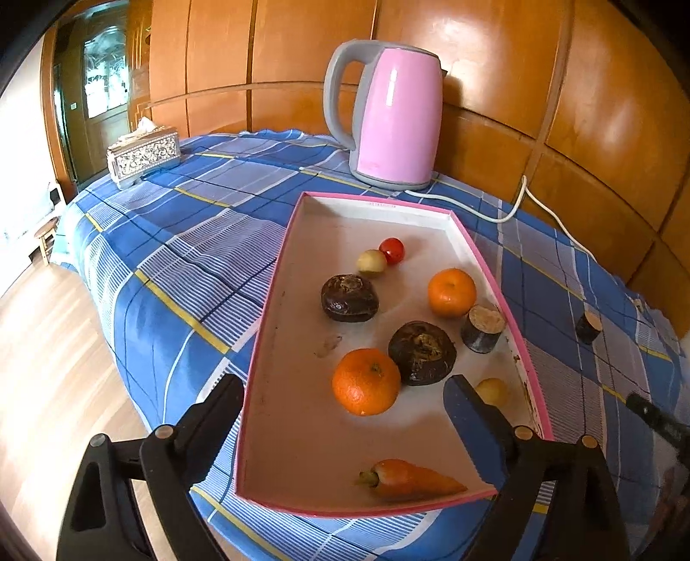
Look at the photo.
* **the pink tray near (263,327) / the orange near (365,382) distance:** 73 millimeters
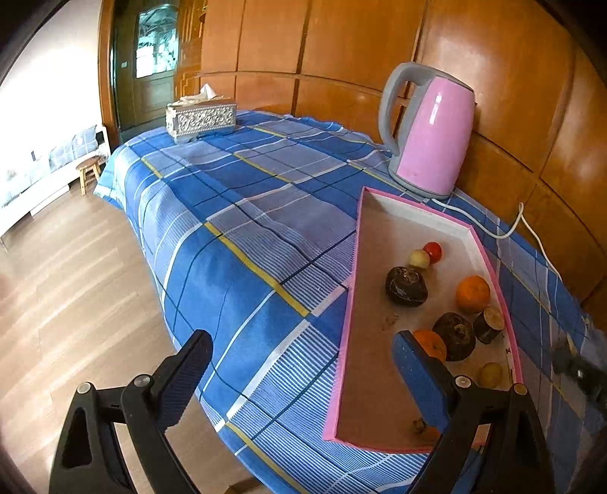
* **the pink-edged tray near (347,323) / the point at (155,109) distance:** 4378 millimeters
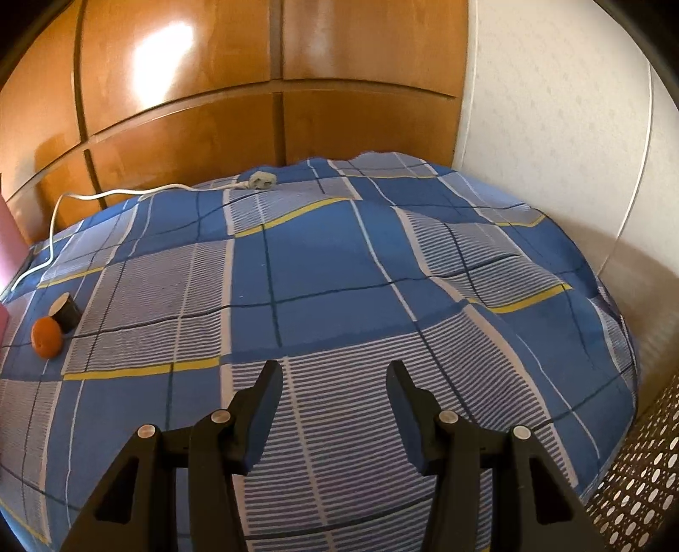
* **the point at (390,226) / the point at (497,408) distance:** 183 millimeters
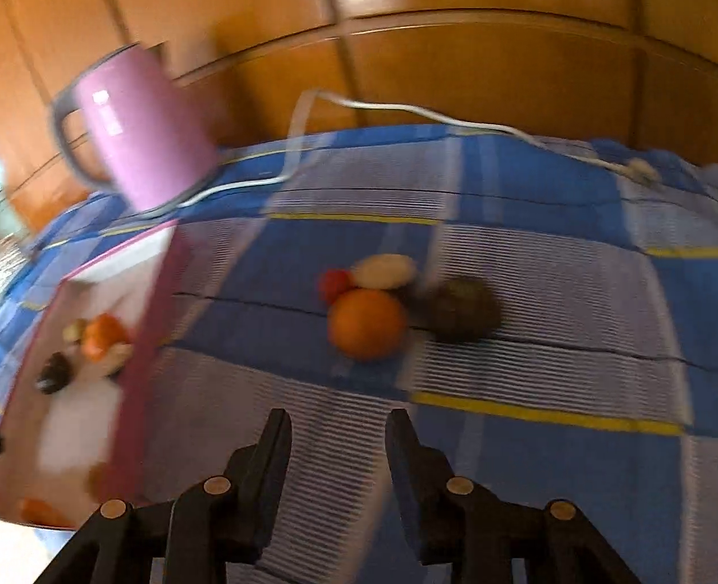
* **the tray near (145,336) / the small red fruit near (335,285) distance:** 144 millimeters
